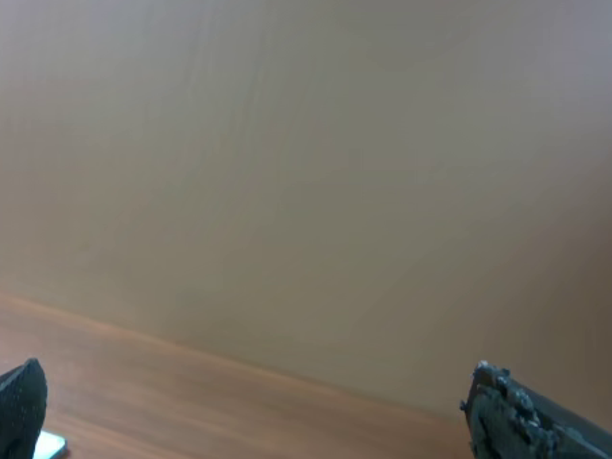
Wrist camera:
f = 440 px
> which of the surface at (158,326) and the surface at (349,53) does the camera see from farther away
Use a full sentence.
Of the surface at (158,326) and the surface at (349,53), the more distant from the viewpoint is the surface at (158,326).
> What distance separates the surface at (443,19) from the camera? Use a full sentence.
From the viewpoint of this photo, the surface at (443,19) is 574 millimeters away.
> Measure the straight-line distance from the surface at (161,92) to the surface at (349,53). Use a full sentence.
Measured point to point, the surface at (161,92) and the surface at (349,53) are 278 millimeters apart.
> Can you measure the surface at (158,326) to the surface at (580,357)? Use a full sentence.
The surface at (158,326) and the surface at (580,357) sit about 604 millimeters from each other.
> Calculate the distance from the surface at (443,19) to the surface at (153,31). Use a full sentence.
The vector from the surface at (443,19) to the surface at (153,31) has a length of 402 millimeters.
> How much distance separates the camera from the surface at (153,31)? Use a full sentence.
In this image, the depth of the surface at (153,31) is roughly 622 millimeters.
